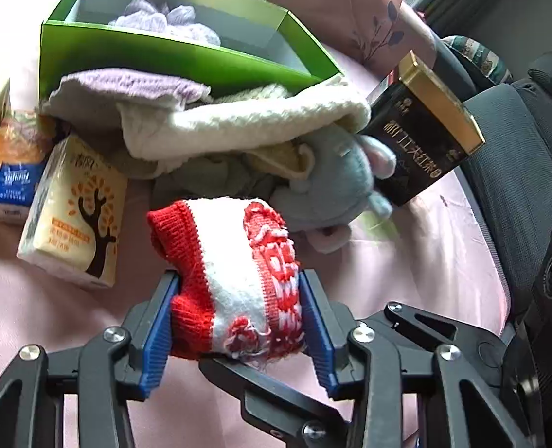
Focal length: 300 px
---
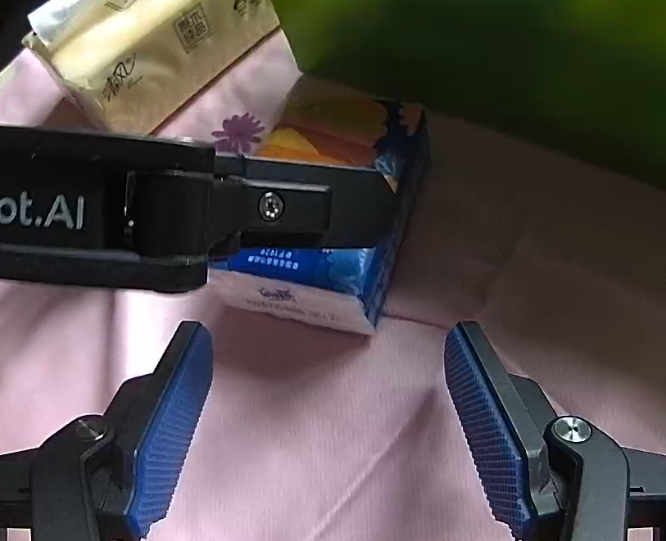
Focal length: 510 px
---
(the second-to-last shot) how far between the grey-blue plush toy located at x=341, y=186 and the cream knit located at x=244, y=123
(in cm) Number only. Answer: 7.9
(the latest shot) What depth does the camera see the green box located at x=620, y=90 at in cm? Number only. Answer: 12.7
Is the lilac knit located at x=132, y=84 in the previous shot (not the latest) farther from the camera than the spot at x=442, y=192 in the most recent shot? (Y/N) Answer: N
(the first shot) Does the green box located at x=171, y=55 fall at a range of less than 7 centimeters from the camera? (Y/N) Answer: N
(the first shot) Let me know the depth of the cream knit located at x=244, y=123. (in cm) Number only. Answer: 15.0
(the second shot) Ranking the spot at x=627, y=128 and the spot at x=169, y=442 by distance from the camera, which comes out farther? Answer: spot at x=627, y=128
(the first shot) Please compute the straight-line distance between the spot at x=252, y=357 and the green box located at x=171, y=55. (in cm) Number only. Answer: 18.1
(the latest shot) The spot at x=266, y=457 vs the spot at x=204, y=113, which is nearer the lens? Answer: spot at x=266, y=457
